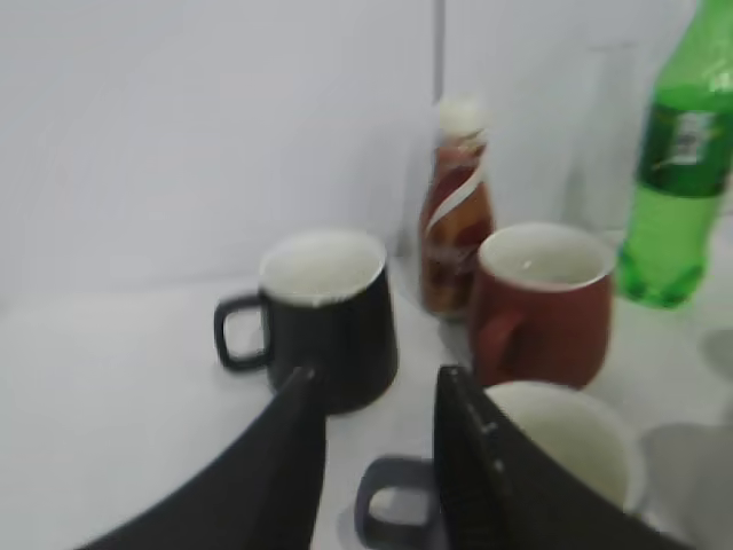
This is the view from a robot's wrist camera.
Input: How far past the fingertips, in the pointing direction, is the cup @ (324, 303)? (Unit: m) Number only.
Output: 0.186
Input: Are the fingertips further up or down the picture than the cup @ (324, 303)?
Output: down
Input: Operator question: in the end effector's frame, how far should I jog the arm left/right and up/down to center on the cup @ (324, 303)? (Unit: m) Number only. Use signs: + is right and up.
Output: -0.027, -0.066
